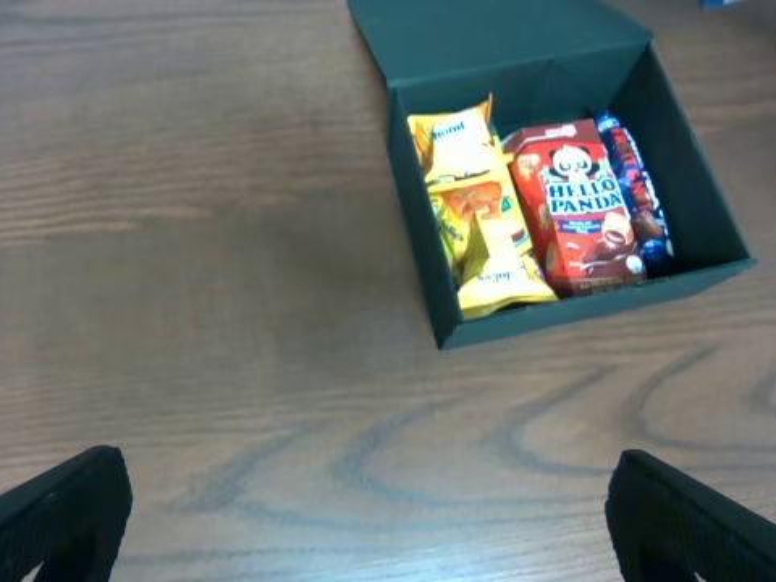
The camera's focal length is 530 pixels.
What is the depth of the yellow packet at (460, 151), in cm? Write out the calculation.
Actual size: about 4.7 cm
Edges: (451, 114), (466, 176)
Size in the image = sqrt((466 - 451)^2 + (176 - 114)^2) = 64 px
Depth = focal length * actual size / size in the image = 530 * 4.7 / 64 = 38.9 cm
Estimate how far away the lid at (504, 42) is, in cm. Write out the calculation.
Actual size: about 20.8 cm
Edges: (367, 42), (647, 42)
Size in the image = 647 - 367 = 280 px
Depth = focal length * actual size / size in the image = 530 * 20.8 / 280 = 39.4 cm
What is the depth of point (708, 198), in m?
0.35
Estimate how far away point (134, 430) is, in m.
0.38
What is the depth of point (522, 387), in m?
0.39
